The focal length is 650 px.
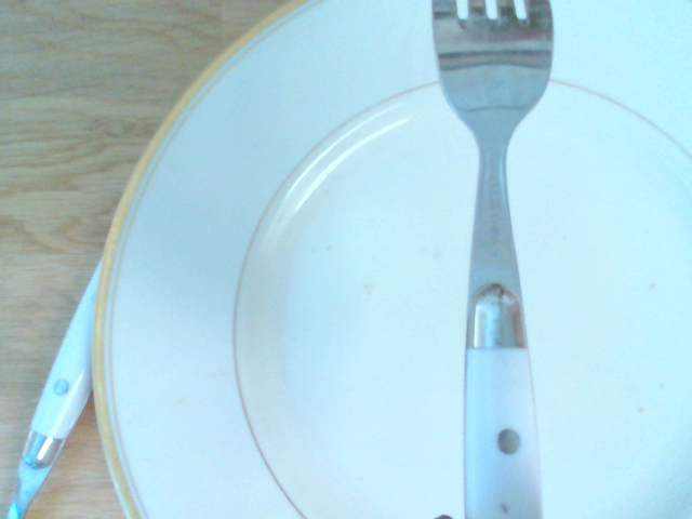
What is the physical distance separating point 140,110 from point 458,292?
128mm

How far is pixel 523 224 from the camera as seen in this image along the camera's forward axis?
0.23 meters

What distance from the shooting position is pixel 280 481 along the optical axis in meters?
0.21

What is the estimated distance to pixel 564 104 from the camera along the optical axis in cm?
22.5

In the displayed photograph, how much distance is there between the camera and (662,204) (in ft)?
0.74

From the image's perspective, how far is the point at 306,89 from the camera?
0.22 meters

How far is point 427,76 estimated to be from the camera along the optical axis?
0.731 ft

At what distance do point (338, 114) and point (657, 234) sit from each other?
115 mm

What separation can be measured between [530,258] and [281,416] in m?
0.10

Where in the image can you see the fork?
(494, 217)

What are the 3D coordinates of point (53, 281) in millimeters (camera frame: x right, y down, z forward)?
(-100, 10, 226)

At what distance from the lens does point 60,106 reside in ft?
0.76

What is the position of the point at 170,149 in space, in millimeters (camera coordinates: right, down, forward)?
(-57, -34, 213)

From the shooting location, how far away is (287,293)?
8.84 inches
